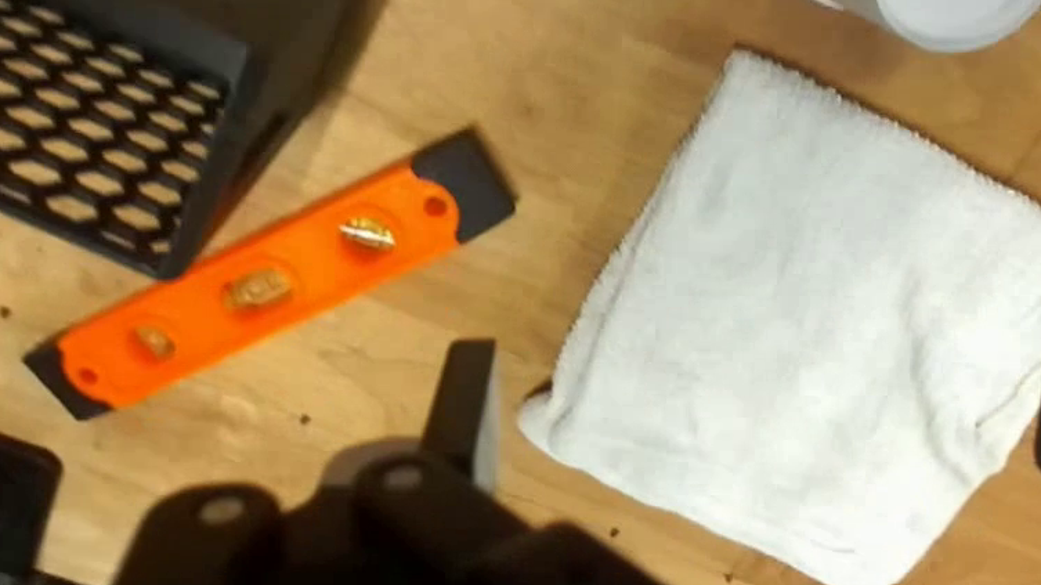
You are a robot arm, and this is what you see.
Give your best guess for how wide the white towel @ (838, 296) is. In centimeters, please. Reply in plain English.
Answer:
Somewhere near 19.7 cm.
Give the depth of the white towel @ (838, 296) relative to the camera. In centimeters, please. Reply in plain English.
Answer:
Estimated at 42.2 cm.
